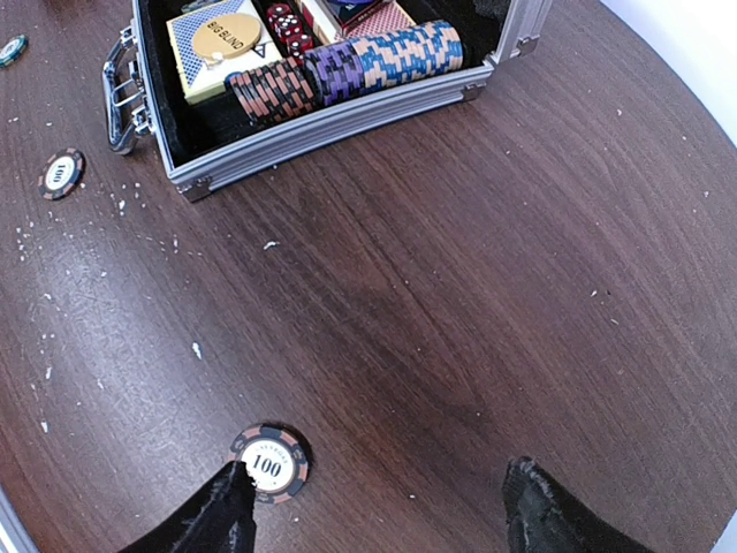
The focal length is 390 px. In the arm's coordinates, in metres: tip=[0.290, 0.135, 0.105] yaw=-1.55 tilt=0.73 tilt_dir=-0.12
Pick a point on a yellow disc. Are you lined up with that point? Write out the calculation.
Yellow disc: at (226, 37)
Going straight down, the gripper lands at: (356, 443)
Error right in the image ≈ -0.088 m
Error up in the image ≈ 0.236 m
Image right, in the arm's axes = (cos(yaw), sin(yaw)) = (cos(-1.55), sin(-1.55)) = (0.021, -1.000)
Image up, in the arm's axes = (-sin(yaw), cos(yaw)) = (1.000, 0.021)
Move = error right * image right + error up * image up = -0.088 * (0.021, -1.000) + 0.236 * (1.000, 0.021) = (0.234, 0.093) m
Target = tip + move = (0.290, 0.135) + (0.234, 0.093) = (0.524, 0.228) m
Distance to move = sqrt(0.234^2 + 0.093^2) = 0.252 m
Lined up (within 0.02 m)? 0.252 >= 0.02, so no
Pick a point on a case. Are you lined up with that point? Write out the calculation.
Case: at (228, 156)
Going straight down, the gripper lands at: (356, 443)
Error right in the image ≈ -0.068 m
Error up in the image ≈ 0.140 m
Image right, in the arm's axes = (cos(yaw), sin(yaw)) = (cos(-1.55), sin(-1.55)) = (0.021, -1.000)
Image up, in the arm's axes = (-sin(yaw), cos(yaw)) = (1.000, 0.021)
Move = error right * image right + error up * image up = -0.068 * (0.021, -1.000) + 0.140 * (1.000, 0.021) = (0.139, 0.071) m
Target = tip + move = (0.290, 0.135) + (0.139, 0.071) = (0.429, 0.206) m
Distance to move = sqrt(0.139^2 + 0.071^2) = 0.156 m
Lined up (within 0.02 m)? 0.156 >= 0.02, so no
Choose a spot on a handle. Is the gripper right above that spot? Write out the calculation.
Handle: at (121, 137)
Going straight down, the gripper lands at: (356, 443)
Error right in the image ≈ -0.148 m
Error up in the image ≈ 0.168 m
Image right, in the arm's axes = (cos(yaw), sin(yaw)) = (cos(-1.55), sin(-1.55)) = (0.021, -1.000)
Image up, in the arm's axes = (-sin(yaw), cos(yaw)) = (1.000, 0.021)
Move = error right * image right + error up * image up = -0.148 * (0.021, -1.000) + 0.168 * (1.000, 0.021) = (0.165, 0.152) m
Target = tip + move = (0.290, 0.135) + (0.165, 0.152) = (0.455, 0.287) m
Distance to move = sqrt(0.165^2 + 0.152^2) = 0.224 m
Lined up (within 0.02 m)? 0.224 >= 0.02, so no
